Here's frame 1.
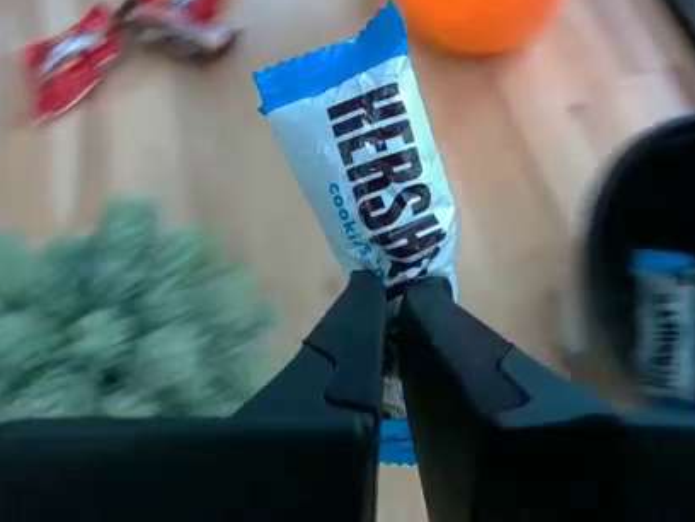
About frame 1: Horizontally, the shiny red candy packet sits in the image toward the left.
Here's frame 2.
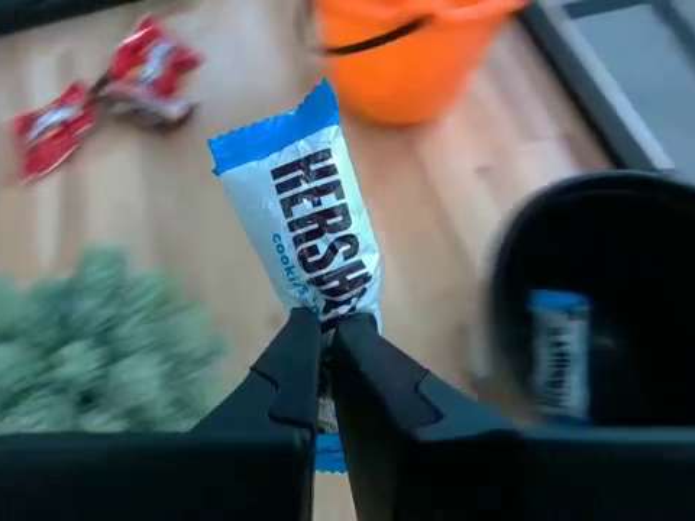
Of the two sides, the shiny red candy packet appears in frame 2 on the left.
